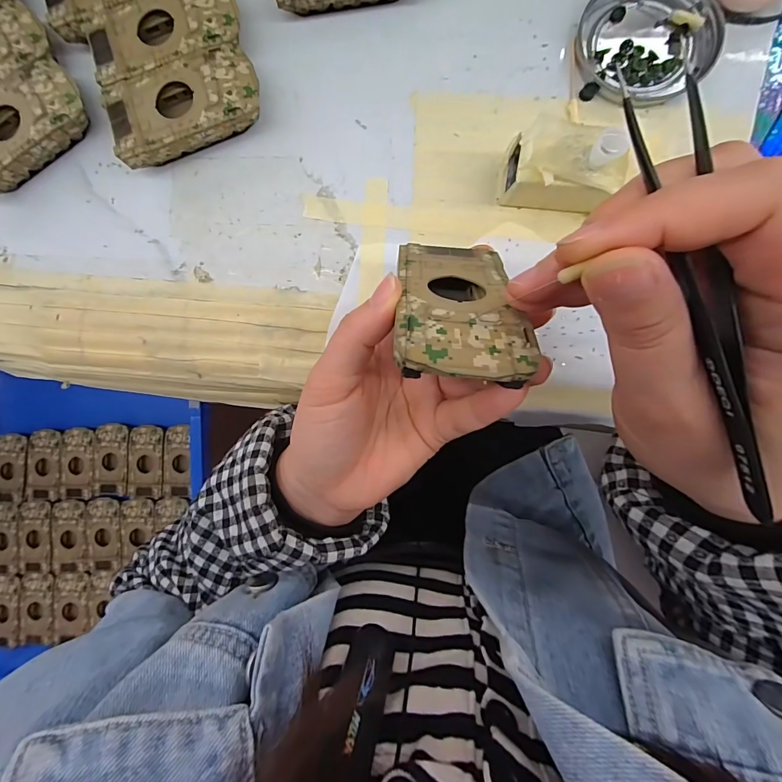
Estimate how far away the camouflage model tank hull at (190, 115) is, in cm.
25.3
